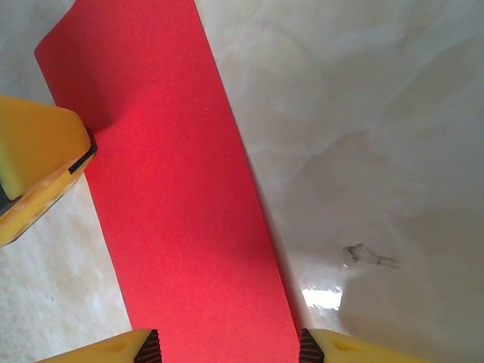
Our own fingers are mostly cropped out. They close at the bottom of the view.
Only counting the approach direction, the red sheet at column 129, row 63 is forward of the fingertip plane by 0.07 m.
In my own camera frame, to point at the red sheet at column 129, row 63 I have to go up.
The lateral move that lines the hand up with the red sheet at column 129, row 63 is 0.04 m to the left.
